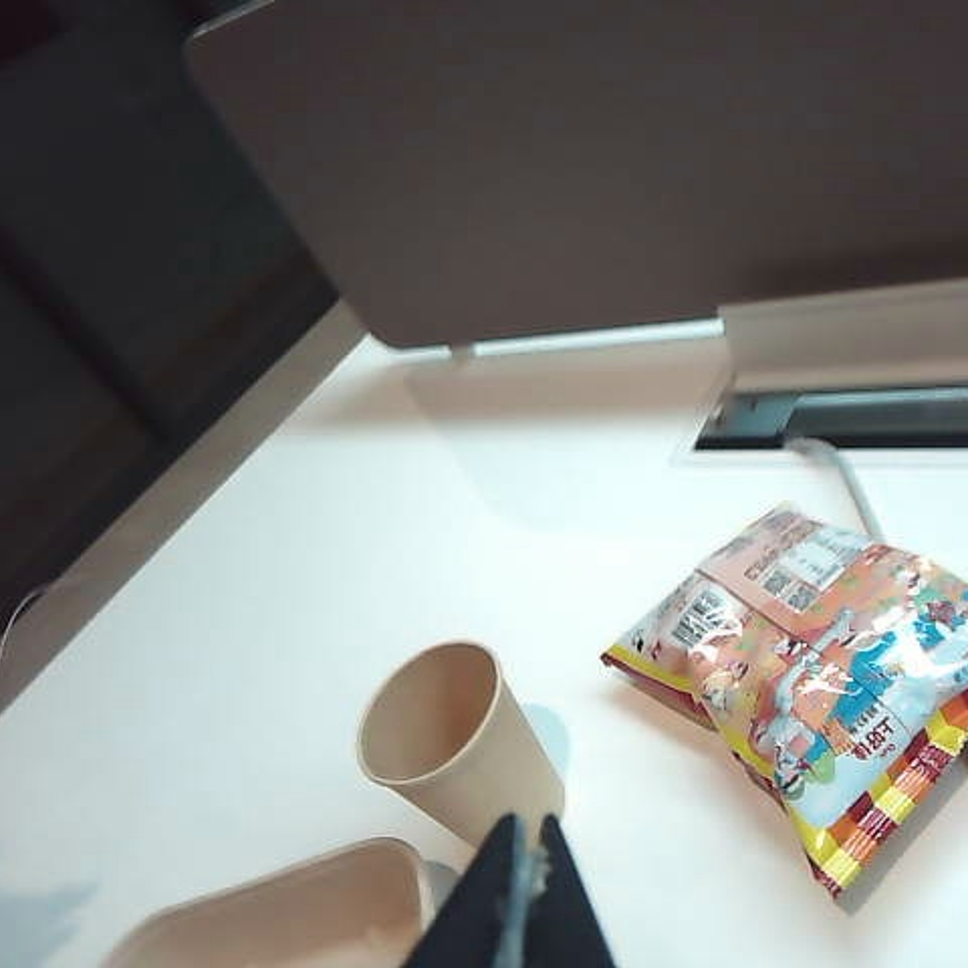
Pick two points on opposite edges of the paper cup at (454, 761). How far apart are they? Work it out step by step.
Physical span ~ 6.3 cm
Endpoints: (399, 794), (526, 720)
Span in the image = sqrt((526 - 399)**2 + (794 - 720)**2) = 147 px
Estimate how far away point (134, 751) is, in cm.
63.6
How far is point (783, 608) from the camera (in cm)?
42.1
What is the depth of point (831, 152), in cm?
57.1
